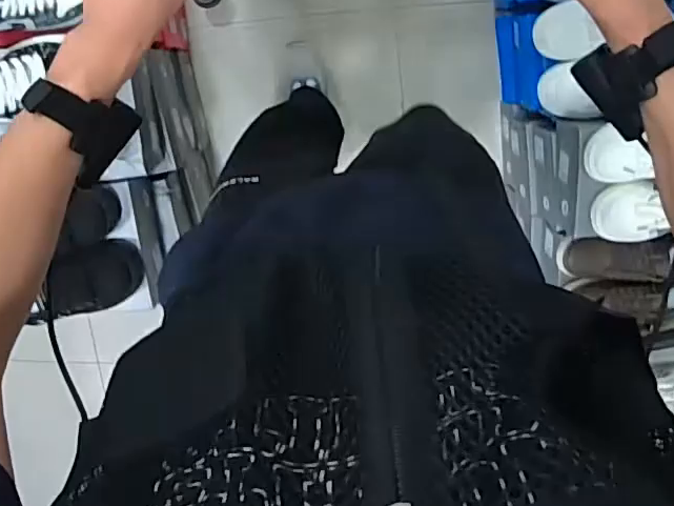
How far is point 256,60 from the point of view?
1386mm

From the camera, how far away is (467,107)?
145.8cm

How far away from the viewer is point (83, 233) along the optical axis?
906 millimetres

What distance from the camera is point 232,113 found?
1419mm

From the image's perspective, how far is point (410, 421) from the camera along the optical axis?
25.2cm

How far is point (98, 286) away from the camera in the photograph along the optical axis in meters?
0.943

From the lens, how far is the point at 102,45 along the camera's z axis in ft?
1.216

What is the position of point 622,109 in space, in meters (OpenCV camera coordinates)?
(0.203, -0.093, 0.419)

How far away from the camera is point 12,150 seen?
35.5 cm

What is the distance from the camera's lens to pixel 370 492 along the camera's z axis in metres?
0.231
